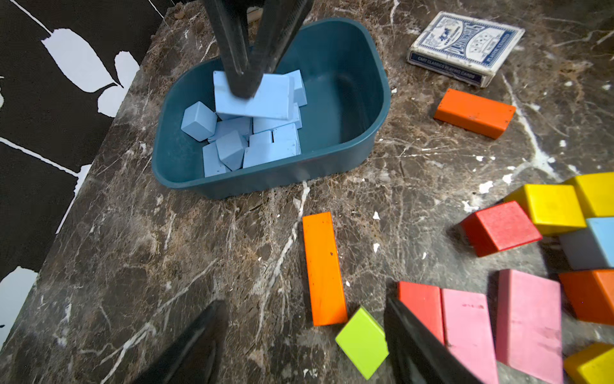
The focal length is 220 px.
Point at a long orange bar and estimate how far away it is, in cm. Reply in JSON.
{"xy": [324, 270], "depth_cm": 19.2}
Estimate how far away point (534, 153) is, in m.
0.197
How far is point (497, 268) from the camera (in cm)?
17.3
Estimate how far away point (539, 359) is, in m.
0.139
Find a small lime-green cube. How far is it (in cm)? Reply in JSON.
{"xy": [361, 342], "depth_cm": 15.4}
